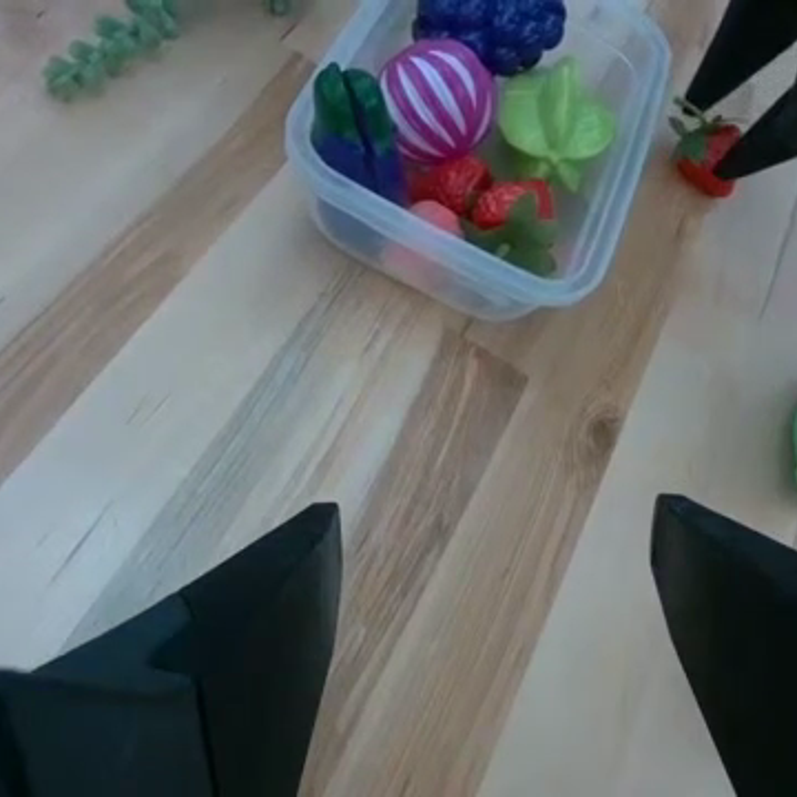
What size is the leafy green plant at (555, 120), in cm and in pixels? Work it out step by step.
Real size ≈ 4.7 cm
Opposite edges: (532, 71), (581, 175)
Apparent size = √((581 − 532)² + (175 − 71)²) = 115 px
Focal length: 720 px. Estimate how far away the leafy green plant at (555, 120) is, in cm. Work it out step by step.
Distance = focal length × real size ÷ apparent size = 720 × 4.7 ÷ 115 = 29.4 cm
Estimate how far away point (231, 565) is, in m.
0.083
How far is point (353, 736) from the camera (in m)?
0.220
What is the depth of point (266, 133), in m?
0.299
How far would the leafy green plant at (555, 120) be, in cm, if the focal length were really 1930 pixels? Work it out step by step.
Distance = focal length × real size ÷ apparent size = 1930 × 4.7 ÷ 115 = 78.9 cm
